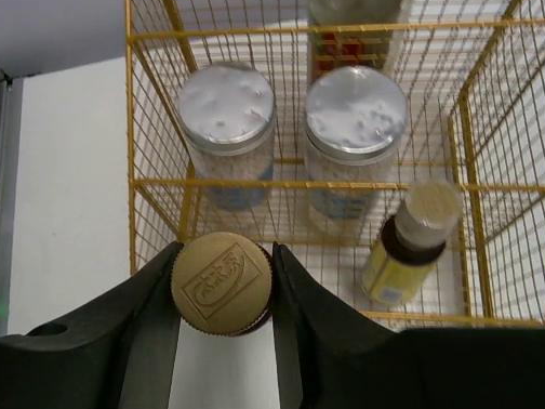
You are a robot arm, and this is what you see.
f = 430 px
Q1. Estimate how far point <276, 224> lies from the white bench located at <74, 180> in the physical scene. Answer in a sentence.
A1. A straight line from the white bench located at <74, 180> to point <276, 224> would be 23.0 cm long.

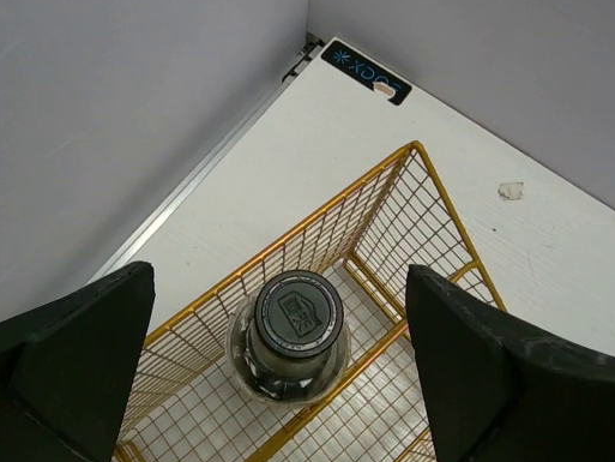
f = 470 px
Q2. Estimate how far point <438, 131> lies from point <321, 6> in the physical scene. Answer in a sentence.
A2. A straight line from point <321, 6> to point <438, 131> would be 19.8 cm long.

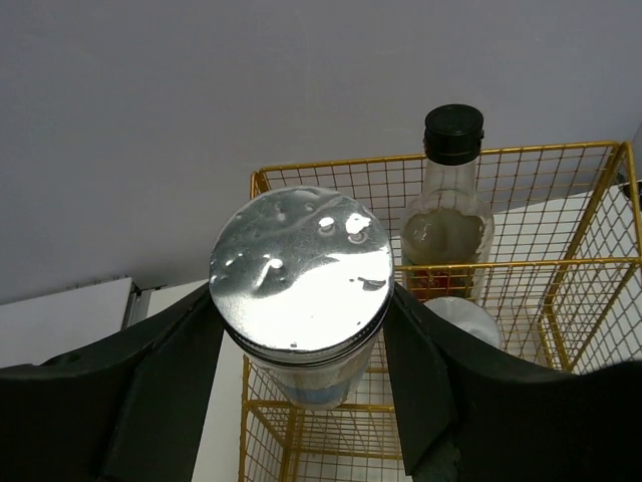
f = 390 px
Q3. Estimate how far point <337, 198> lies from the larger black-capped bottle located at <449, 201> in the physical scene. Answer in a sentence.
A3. A straight line from the larger black-capped bottle located at <449, 201> to point <337, 198> would be 14.2 cm long.

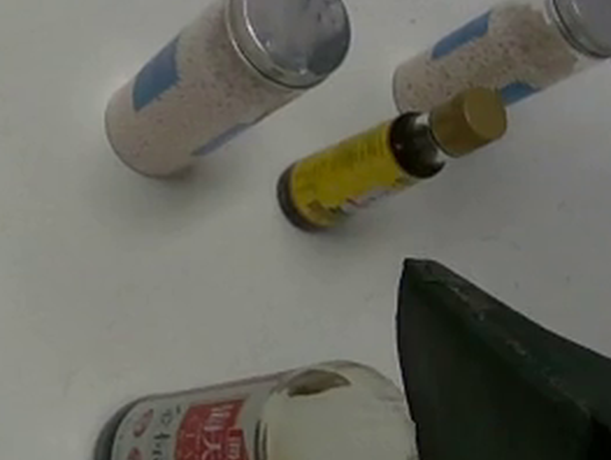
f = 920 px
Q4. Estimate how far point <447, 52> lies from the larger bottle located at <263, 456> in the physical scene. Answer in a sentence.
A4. A straight line from the larger bottle located at <263, 456> to point <447, 52> would be 34.1 cm long.

